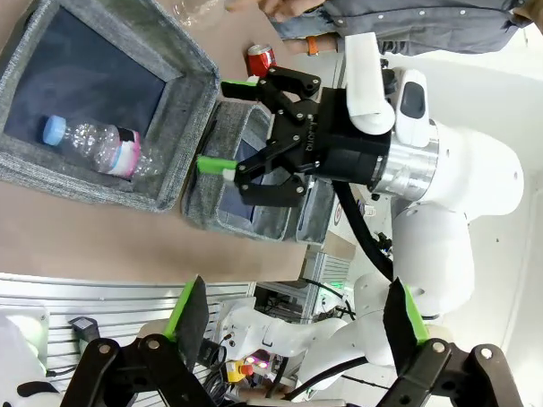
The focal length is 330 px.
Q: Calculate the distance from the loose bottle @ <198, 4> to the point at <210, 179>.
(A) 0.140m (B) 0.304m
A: (B)
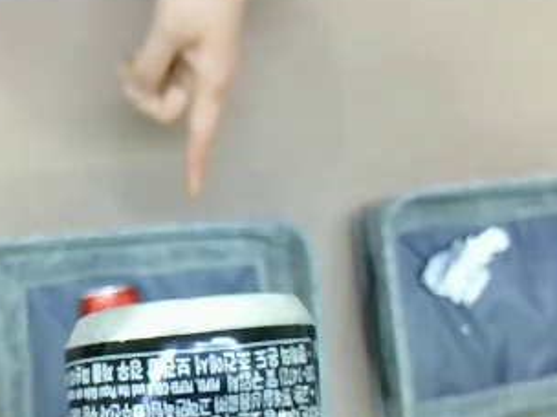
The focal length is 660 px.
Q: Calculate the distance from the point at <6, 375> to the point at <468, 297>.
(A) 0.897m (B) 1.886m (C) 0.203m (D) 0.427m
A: (D)
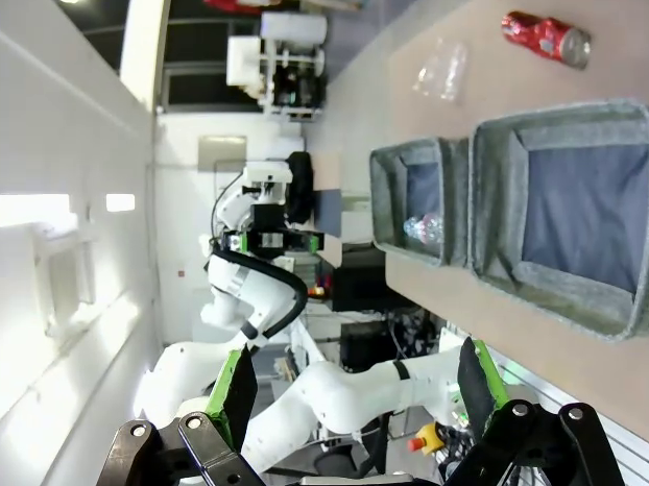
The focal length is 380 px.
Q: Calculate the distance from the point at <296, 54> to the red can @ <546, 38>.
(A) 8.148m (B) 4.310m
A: (B)
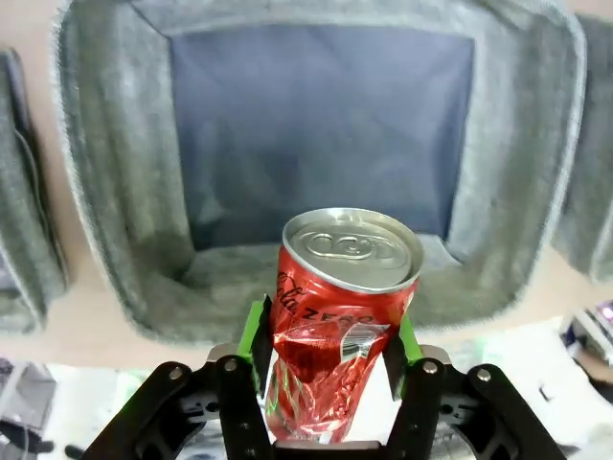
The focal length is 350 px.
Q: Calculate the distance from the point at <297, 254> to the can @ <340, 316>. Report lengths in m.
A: 0.025m
